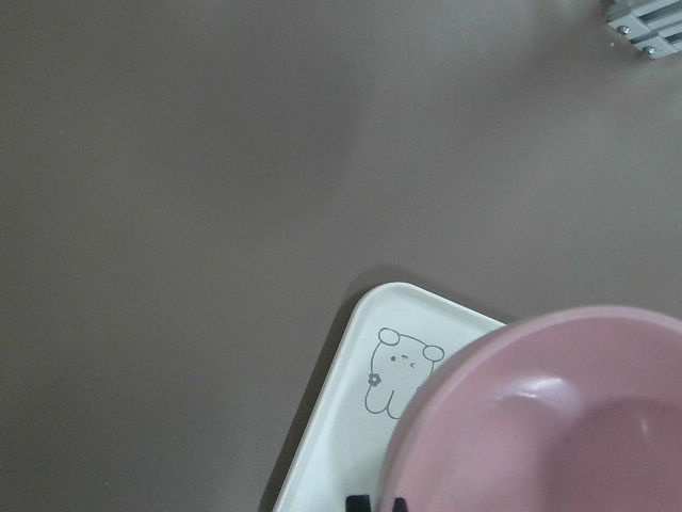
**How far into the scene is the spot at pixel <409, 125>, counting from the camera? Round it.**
about 0.36 m

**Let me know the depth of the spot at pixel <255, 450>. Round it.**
about 0.34 m

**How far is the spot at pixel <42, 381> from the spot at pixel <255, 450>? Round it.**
about 0.14 m

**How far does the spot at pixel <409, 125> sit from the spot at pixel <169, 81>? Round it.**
about 0.16 m

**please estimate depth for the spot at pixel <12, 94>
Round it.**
about 0.27 m

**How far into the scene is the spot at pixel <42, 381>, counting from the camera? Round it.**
about 0.29 m

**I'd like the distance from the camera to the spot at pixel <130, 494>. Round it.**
about 0.32 m

